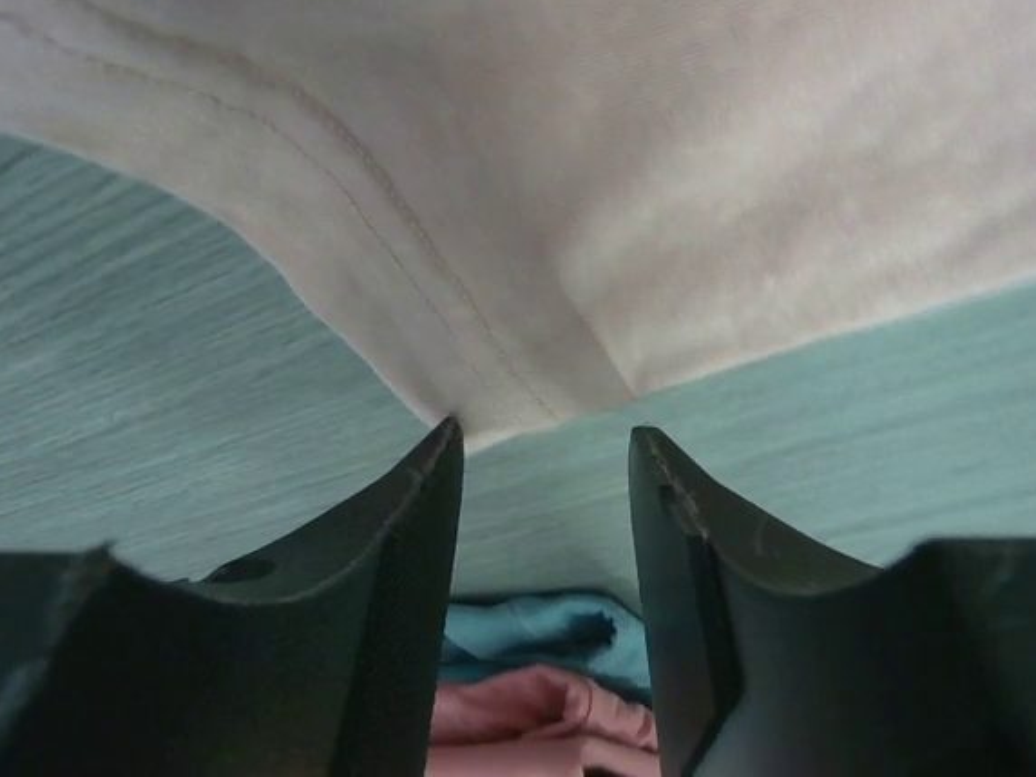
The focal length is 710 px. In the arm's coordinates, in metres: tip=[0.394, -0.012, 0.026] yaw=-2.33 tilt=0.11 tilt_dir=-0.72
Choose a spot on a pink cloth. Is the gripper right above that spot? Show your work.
Pink cloth: at (538, 721)
Spot straight below the gripper: (551, 406)
Error right in the picture ≈ -0.004 m
Error up in the picture ≈ -0.115 m
Picture right, in the arm's axes = (cos(yaw), sin(yaw)) = (cos(-2.33), sin(-2.33)) = (-0.688, -0.725)
Picture up, in the arm's axes = (-sin(yaw), cos(yaw)) = (0.725, -0.688)
Move = error right × picture right + error up × picture up = -0.004 × (-0.688, -0.725) + (-0.115) × (0.725, -0.688) = (-0.081, 0.082) m
Target = tip + move = (0.394, -0.012) + (-0.081, 0.082) = (0.313, 0.070) m
Length of the move = √((-0.081)² + 0.082²) = 0.115 m
Lined up (within 0.02 m)? 0.115 ≥ 0.02, so no
